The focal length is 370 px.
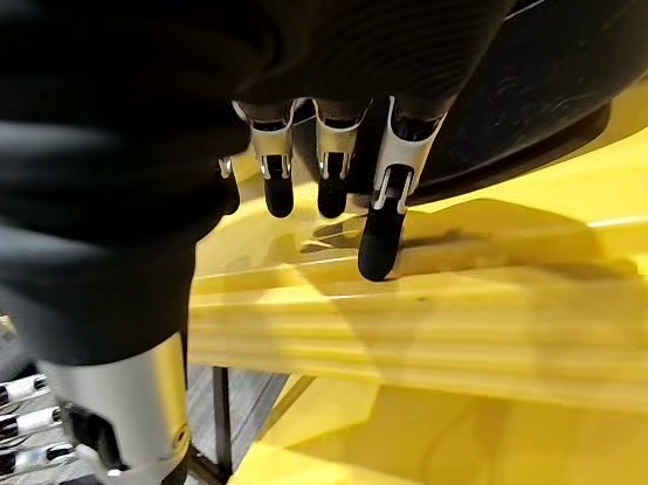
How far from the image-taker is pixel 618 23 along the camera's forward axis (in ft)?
0.484

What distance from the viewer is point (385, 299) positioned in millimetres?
127

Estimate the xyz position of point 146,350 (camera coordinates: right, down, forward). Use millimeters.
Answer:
(-32, 20, 65)

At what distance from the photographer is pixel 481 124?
17.5 centimetres

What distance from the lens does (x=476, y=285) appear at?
0.115 meters

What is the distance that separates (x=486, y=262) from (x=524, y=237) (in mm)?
14

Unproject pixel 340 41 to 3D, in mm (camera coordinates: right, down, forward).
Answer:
(3, -33, 65)

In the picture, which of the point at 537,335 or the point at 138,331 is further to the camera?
the point at 537,335

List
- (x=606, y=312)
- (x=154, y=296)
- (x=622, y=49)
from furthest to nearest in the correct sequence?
(x=622, y=49)
(x=606, y=312)
(x=154, y=296)

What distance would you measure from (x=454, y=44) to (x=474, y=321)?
7.3cm

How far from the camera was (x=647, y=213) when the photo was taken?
10.2 centimetres

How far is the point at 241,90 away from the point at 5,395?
0.273 meters

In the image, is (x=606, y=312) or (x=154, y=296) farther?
(x=606, y=312)

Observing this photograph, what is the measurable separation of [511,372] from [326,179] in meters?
0.104

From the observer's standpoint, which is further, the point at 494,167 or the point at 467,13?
the point at 494,167

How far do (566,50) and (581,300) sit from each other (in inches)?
4.33

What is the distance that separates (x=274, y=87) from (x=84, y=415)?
0.241ft

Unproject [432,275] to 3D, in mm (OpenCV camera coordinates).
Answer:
(38, 11, 128)

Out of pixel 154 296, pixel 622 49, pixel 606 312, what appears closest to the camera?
pixel 154 296

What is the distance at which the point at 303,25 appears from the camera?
5.8 cm

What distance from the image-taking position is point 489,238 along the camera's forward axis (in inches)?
5.17

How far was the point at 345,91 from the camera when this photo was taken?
0.252 ft

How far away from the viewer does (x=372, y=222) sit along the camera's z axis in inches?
5.20
